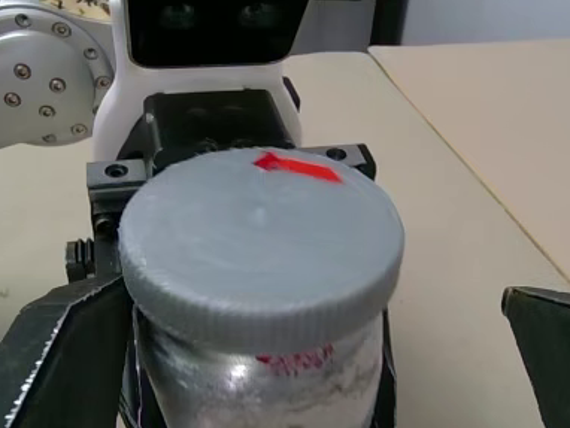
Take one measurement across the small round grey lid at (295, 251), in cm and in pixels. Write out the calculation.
Physical size ≈ 4.2 cm
Edges: (120, 251), (402, 251)
Size in the image = 402 − 120 = 282 px
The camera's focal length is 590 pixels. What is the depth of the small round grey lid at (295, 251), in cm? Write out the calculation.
Depth = focal length × physical size ÷ size in the image = 590 × 4.2 ÷ 282 = 8.8 cm
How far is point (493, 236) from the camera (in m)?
0.418
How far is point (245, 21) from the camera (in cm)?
13.8
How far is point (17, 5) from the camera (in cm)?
19.0
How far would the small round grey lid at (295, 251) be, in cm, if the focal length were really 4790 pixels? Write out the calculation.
Depth = focal length × physical size ÷ size in the image = 4790 × 4.2 ÷ 282 = 71.3 cm
